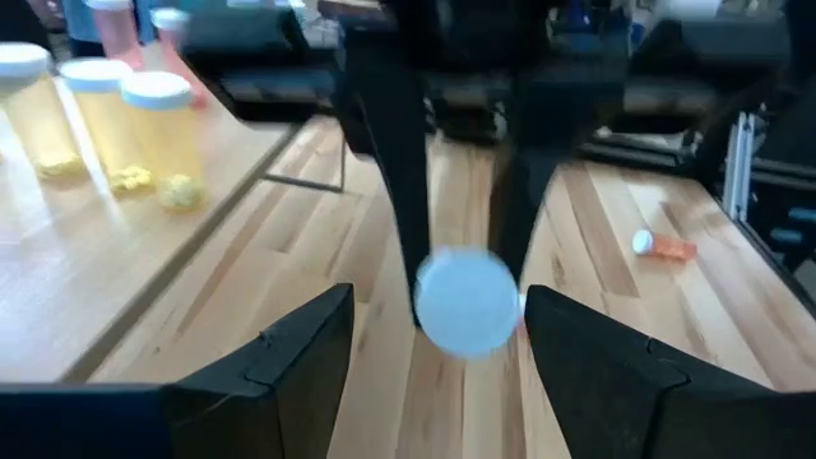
If the gripper slid straight sideways into the bottle at (157, 93), which side of the bottle at (157, 93), as the camera sees it, would not take the hit, right or left?
Answer:
left
In which direction, left or right, would the bottle at (157, 93) travel across the frame if it were brought toward the middle?
Answer:
right
Suppose two copies of the smooth white cap at (94, 74) slid sideways at the same speed in opposite directions. Which way, left or right, is the one that exits the photo first going?
Answer:
left
